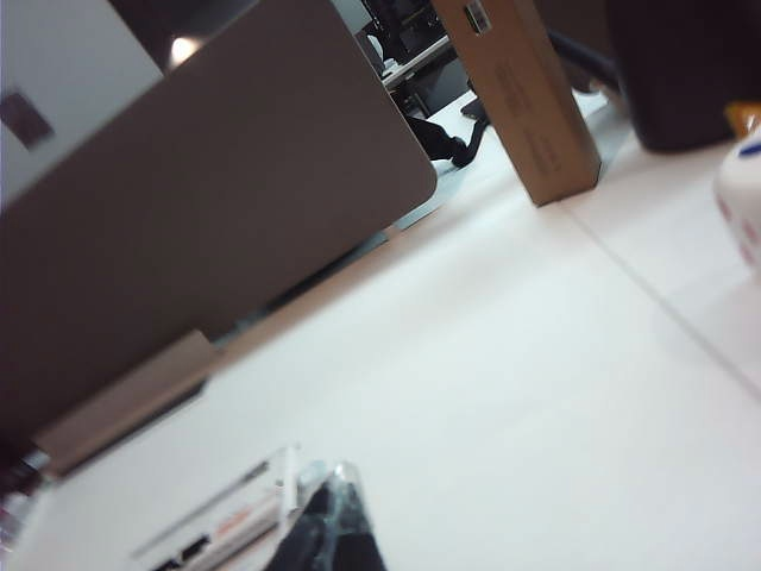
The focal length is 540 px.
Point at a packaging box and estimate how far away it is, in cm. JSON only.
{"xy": [501, 41], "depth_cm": 49.1}
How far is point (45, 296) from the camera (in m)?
0.791
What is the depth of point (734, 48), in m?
0.430
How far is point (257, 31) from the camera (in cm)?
64.6
